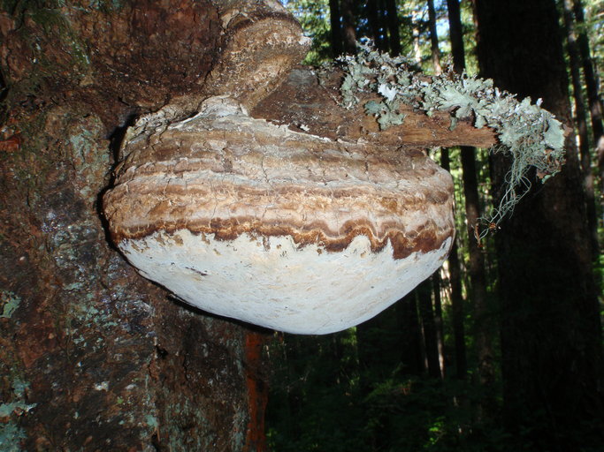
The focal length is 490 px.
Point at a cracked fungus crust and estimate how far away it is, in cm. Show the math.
Location: (277, 219)
Endpoints: (107, 195), (449, 243)
Apparent size = √((449 − 107)² + (243 − 195)²) = 345 px
Actual size ≈ 25.0 cm
Depth = focal length × actual size ÷ apparent size = 490 × 25.0 ÷ 345 = 35.5 cm
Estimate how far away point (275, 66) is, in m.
0.401
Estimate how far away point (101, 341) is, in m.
0.377
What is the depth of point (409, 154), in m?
0.412
